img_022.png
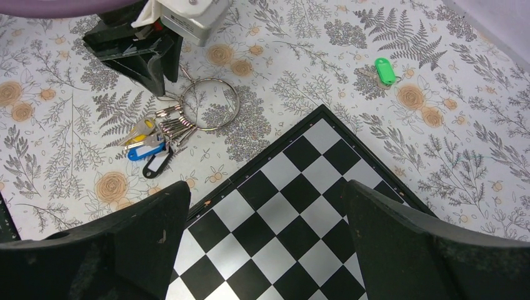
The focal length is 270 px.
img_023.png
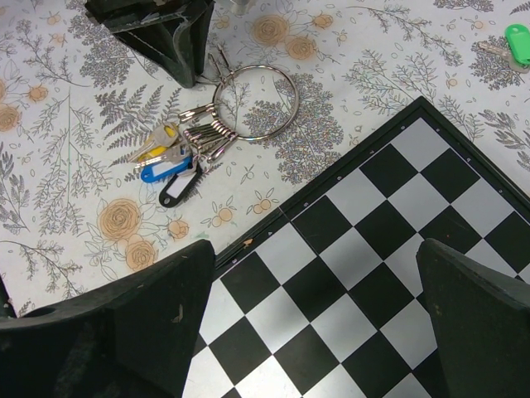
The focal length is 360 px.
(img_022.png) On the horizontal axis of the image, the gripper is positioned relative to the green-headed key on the left.
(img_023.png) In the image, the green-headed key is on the right.
